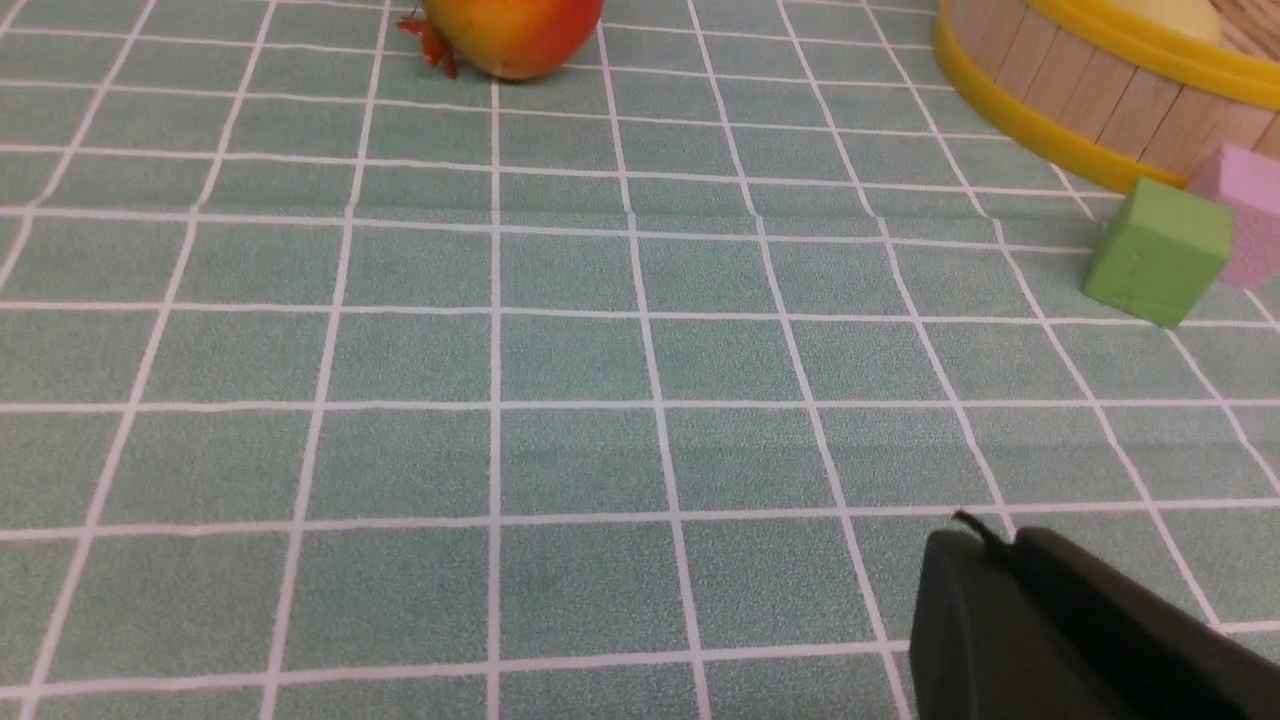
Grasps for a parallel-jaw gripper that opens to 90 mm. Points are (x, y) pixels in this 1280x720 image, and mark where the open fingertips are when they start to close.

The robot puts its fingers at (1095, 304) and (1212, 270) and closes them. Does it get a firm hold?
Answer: No

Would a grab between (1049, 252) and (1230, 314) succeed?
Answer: Yes

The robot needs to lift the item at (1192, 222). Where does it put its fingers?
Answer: [[1062, 243], [1219, 302]]

